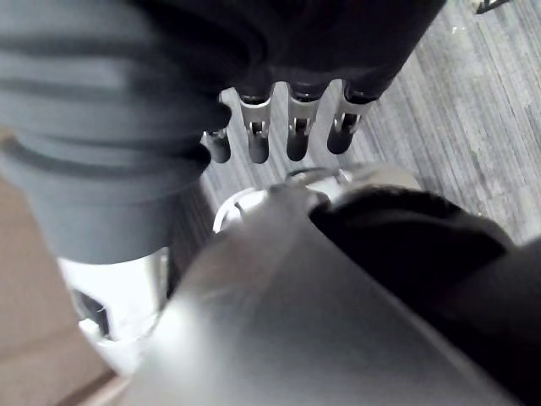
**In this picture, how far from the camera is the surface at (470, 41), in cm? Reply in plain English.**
48.6 centimeters, roughly.

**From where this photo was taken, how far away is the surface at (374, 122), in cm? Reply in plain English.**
Approximately 51.9 centimeters.

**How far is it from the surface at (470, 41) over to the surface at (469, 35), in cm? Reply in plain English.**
The distance is about 1.2 centimeters.

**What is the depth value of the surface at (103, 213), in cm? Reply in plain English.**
The surface at (103, 213) sits about 7.2 centimeters away.

